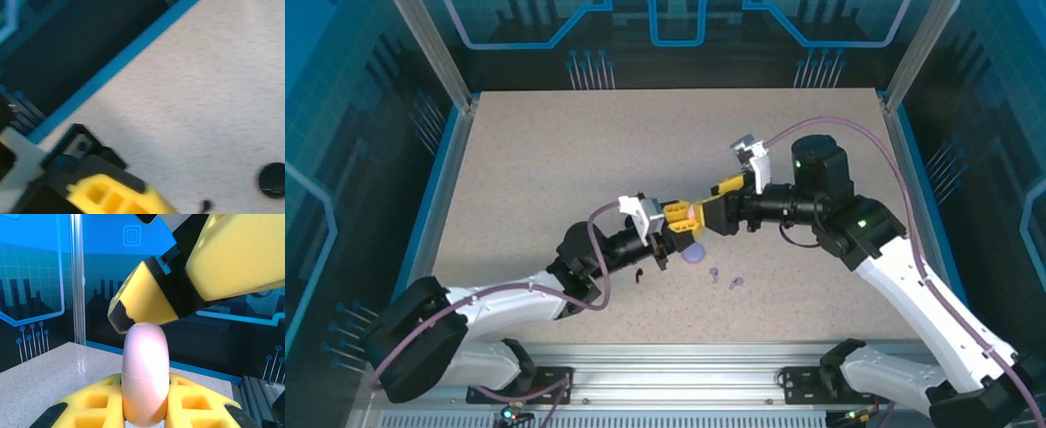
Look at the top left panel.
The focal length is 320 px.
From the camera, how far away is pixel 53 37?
0.727 meters

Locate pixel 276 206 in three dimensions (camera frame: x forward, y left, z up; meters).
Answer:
(0.394, -0.167, -0.124)

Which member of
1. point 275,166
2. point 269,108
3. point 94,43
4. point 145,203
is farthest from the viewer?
point 94,43

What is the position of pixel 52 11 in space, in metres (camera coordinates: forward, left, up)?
(0.705, 0.193, 0.203)

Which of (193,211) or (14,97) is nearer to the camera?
(193,211)

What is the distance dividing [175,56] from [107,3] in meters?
0.211

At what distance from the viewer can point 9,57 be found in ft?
2.281

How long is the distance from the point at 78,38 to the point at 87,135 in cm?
60.7

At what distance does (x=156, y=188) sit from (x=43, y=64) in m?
0.416

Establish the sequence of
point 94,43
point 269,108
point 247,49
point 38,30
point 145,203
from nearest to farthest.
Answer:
point 145,203
point 269,108
point 247,49
point 38,30
point 94,43

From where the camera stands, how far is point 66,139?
187mm

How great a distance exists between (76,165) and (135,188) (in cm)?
3.6

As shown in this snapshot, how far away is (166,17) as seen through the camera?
82.5 centimetres

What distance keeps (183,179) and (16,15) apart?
47.7 cm

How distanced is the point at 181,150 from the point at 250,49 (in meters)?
0.230

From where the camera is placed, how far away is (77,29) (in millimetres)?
747

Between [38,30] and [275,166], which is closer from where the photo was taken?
[275,166]

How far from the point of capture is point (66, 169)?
159mm

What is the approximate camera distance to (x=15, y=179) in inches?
6.71

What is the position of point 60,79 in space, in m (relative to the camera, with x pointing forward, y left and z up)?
(0.776, 0.199, 0.064)

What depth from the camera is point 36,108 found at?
774 mm

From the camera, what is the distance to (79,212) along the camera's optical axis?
0.564 ft

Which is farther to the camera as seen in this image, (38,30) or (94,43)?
(94,43)
